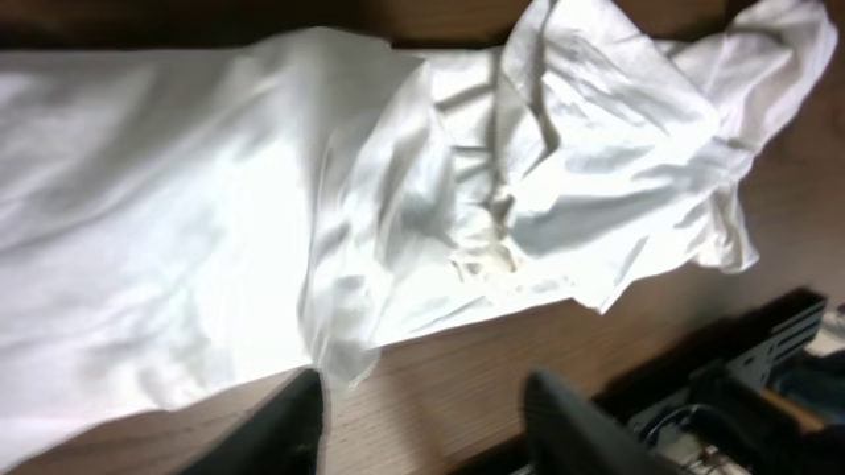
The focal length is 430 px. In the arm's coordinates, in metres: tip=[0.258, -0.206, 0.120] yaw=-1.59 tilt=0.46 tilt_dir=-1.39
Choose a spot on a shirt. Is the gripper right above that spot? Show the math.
Shirt: pixel (198, 238)
Spot straight below the gripper: (328, 254)
Gap right in the picture ~ -0.043 m
Gap up in the picture ~ 0.009 m
Picture right, in the arm's axes = (cos(yaw), sin(yaw)) = (cos(-1.59), sin(-1.59)) = (-0.019, -1.000)
Picture up, in the arm's axes = (-sin(yaw), cos(yaw)) = (1.000, -0.019)
Move = gap right * picture right + gap up * picture up = -0.043 * (-0.019, -1.000) + 0.009 * (1.000, -0.019) = (0.010, 0.043) m
Target = tip + move = (0.258, -0.206) + (0.010, 0.043) = (0.268, -0.163) m
Length of the move = sqrt(0.010**2 + 0.043**2) = 0.044 m
Lined up (within 0.02 m)? 0.044 >= 0.02, so no
